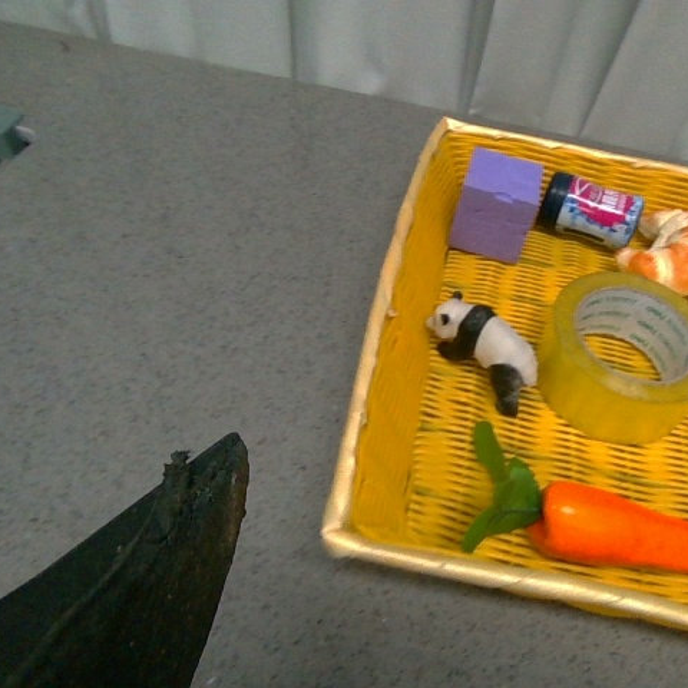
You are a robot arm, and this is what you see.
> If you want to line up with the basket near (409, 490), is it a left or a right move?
left
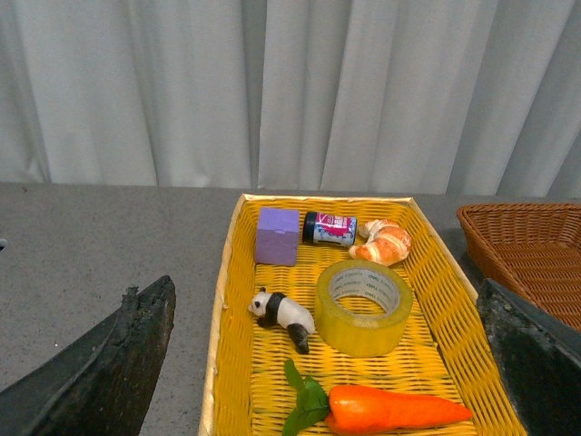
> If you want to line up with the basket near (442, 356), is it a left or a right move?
right
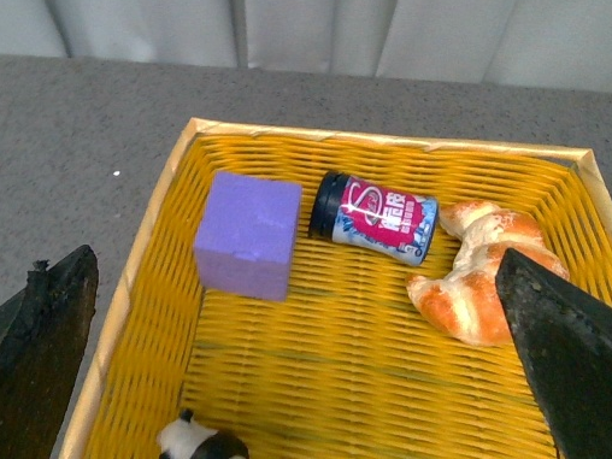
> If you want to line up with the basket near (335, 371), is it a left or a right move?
right
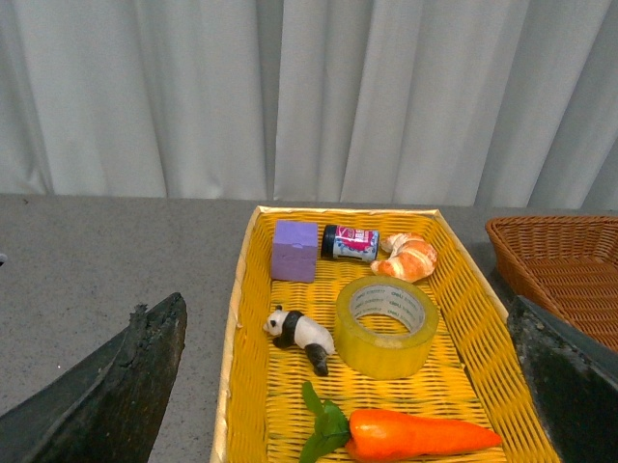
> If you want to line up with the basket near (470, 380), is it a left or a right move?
right
